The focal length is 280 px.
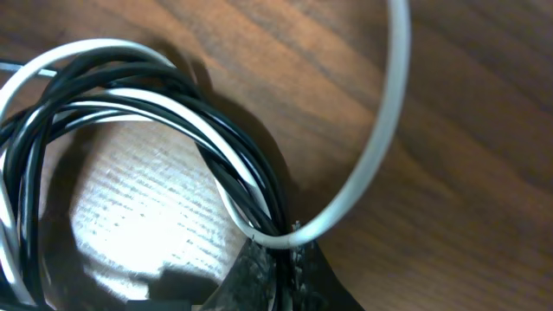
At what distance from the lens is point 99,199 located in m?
0.10

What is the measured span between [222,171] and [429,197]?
7.7cm

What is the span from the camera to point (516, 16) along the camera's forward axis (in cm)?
10.5

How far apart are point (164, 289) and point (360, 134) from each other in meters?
0.09

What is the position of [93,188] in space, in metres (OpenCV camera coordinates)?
(-0.068, 0.012, 0.103)

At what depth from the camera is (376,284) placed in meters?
0.11

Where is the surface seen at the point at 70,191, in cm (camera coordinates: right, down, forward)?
(-7.6, 1.3, 10.3)

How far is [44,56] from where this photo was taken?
96 millimetres

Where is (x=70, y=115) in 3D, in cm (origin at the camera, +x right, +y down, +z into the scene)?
(-7.0, -1.4, 9.4)

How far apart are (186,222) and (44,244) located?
0.05 m

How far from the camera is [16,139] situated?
0.09 m

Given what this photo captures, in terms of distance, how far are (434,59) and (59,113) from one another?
134 mm

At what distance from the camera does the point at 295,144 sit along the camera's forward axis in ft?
0.34

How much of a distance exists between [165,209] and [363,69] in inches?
3.54

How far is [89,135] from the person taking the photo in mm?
102

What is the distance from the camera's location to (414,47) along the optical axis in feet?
0.34

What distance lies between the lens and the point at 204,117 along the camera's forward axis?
0.308 feet

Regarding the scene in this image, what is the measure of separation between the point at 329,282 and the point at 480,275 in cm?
8.3
